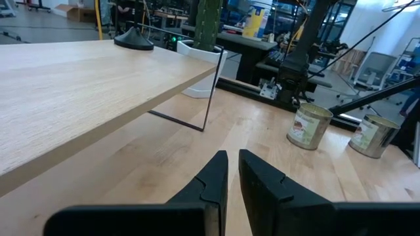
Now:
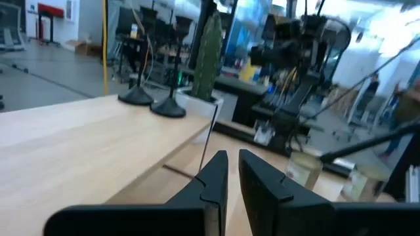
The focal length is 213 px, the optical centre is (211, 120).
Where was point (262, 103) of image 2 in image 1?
[267, 60]
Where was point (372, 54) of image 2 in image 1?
[384, 9]
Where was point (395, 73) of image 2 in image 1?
[407, 31]
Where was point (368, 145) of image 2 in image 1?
[380, 96]
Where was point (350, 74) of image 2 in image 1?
[359, 33]
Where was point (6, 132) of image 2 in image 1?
out of view
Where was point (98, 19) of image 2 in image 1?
out of view
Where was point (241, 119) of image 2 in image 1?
[245, 78]
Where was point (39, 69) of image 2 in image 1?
[32, 36]
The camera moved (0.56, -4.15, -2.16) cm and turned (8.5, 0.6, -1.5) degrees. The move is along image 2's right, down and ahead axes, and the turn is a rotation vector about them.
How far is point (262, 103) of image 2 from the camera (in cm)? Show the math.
Same point in image 1: (267, 60)
Lens distortion: small
Without the rotation = (267, 60) rotated by (-8.5, -0.6, 1.5) degrees = (264, 94)
Shift in y = 94 - 103 = -9 px, too small to triangulate
Depth by eye ≈ 112.2 cm
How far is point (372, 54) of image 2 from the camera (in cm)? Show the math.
Same point in image 1: (384, 9)
Lens distortion: small
Without the rotation = (384, 9) rotated by (-8.5, -0.6, 1.5) degrees = (372, 51)
Shift in y = 51 - 54 = -3 px, too small to triangulate
Depth by eye ≈ 412.2 cm
